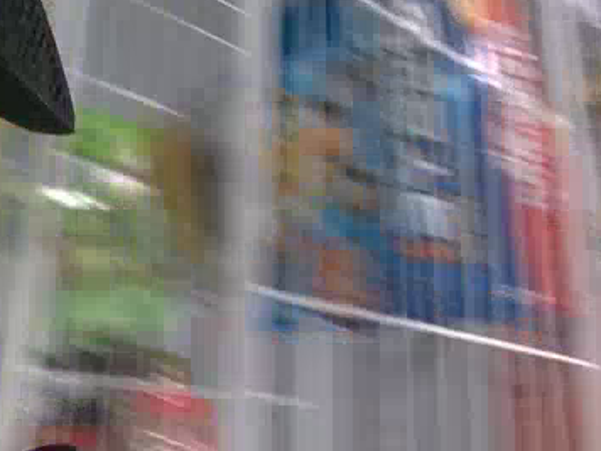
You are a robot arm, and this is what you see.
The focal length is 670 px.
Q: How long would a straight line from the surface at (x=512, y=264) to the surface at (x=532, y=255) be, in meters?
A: 0.017 meters
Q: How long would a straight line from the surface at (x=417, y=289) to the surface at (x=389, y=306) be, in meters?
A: 0.021 meters
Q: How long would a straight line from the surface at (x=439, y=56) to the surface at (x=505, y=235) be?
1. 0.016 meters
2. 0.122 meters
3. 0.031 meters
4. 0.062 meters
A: 2.
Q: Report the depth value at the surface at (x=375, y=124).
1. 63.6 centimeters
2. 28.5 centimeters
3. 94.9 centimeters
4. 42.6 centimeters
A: 4.
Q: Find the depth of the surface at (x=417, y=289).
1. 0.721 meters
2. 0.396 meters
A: 2.
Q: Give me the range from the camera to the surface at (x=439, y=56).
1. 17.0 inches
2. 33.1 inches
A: 1.
